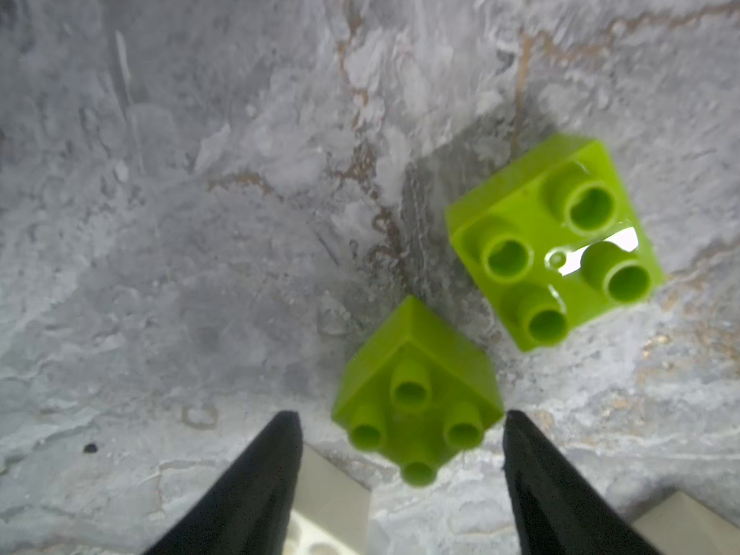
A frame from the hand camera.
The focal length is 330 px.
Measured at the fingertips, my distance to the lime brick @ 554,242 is 2.6 in.
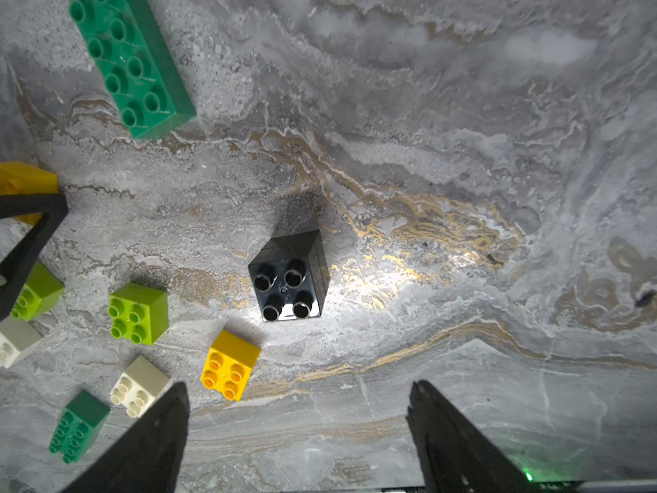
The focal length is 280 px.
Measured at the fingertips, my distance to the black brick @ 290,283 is 1.9 in.
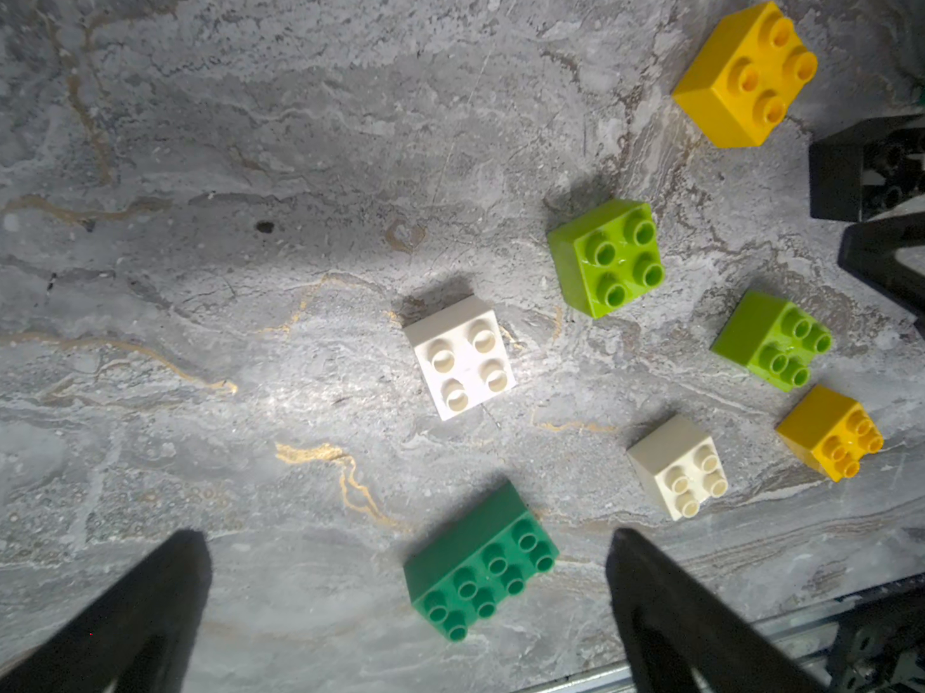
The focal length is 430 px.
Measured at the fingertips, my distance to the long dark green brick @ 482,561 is 4.3 in.
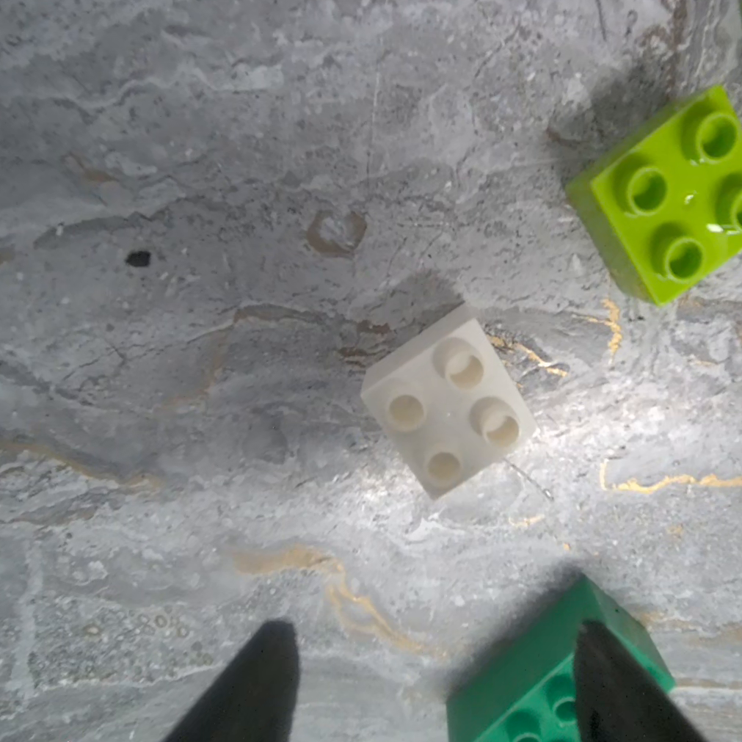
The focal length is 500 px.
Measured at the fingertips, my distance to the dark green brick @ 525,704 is 2.6 in.
